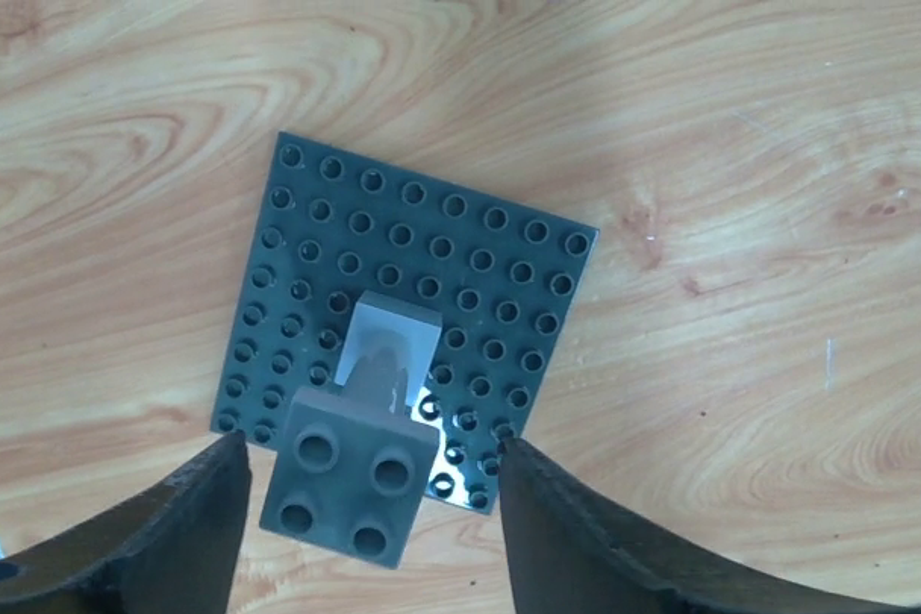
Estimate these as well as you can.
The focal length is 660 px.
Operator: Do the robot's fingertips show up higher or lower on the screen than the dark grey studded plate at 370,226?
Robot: In the picture, the robot's fingertips appear lower than the dark grey studded plate at 370,226.
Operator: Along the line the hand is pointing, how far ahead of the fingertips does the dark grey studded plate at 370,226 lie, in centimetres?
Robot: Something like 11.8 centimetres.
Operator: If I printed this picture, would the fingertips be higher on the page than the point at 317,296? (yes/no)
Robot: No.
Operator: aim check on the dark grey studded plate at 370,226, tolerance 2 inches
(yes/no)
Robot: yes
